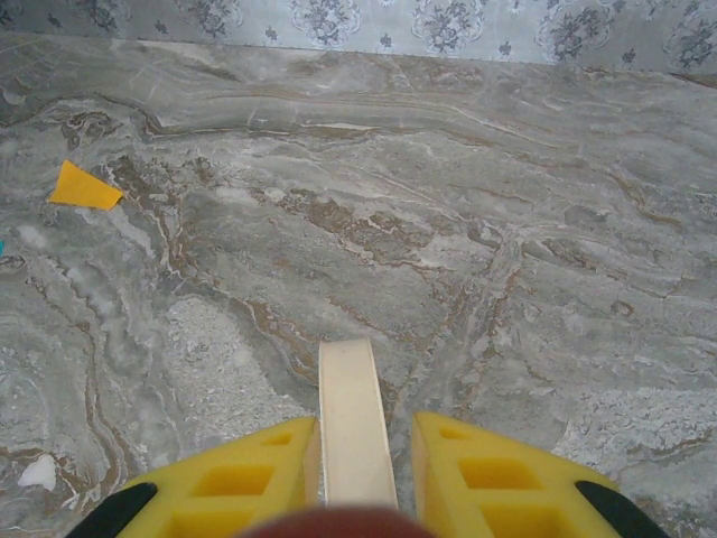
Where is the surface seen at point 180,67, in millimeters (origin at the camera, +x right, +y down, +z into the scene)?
(-180, -202, 435)

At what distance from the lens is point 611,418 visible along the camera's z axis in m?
0.260

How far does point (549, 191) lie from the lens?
348mm

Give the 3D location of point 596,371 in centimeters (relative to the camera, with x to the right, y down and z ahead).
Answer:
(14.9, 6.4, 27.4)

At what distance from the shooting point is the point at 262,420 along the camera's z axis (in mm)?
263

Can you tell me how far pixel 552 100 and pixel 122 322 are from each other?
406 millimetres

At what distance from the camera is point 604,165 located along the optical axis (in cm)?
36.1

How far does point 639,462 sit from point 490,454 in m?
0.238

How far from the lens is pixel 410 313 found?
297 millimetres

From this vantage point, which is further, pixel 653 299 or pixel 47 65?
pixel 47 65

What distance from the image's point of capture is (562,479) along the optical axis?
0.203 ft

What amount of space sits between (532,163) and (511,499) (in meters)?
0.351

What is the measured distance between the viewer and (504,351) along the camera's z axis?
0.282m

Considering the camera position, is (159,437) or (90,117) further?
(90,117)

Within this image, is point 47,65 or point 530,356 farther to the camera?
point 47,65

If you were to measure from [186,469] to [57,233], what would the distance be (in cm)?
34.0

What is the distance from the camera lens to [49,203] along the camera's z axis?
0.350m

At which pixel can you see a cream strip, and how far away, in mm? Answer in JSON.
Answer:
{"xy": [353, 409], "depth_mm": 105}
